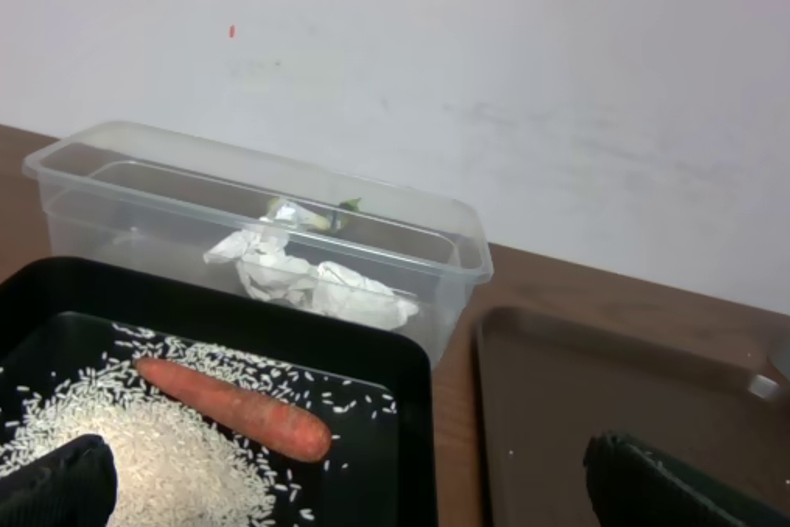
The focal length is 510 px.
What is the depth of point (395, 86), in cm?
55.2
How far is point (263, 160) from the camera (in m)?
0.434
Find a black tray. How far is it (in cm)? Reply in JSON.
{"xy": [34, 331], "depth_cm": 33.4}
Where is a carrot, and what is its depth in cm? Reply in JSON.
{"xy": [269, 420], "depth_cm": 28.2}
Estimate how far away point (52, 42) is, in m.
0.566
